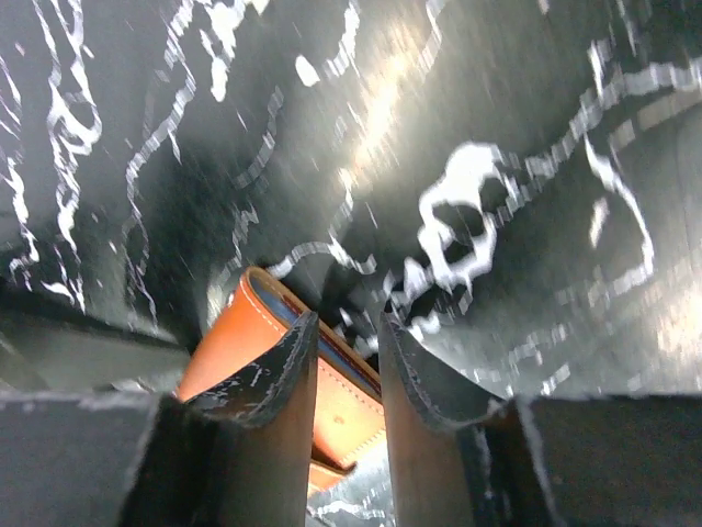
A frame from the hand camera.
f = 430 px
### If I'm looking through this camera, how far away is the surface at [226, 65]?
135 millimeters

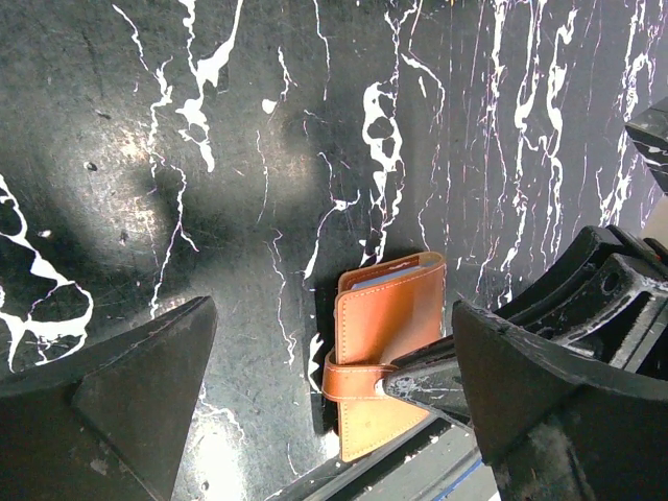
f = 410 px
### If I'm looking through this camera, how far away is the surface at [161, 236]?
152 millimeters

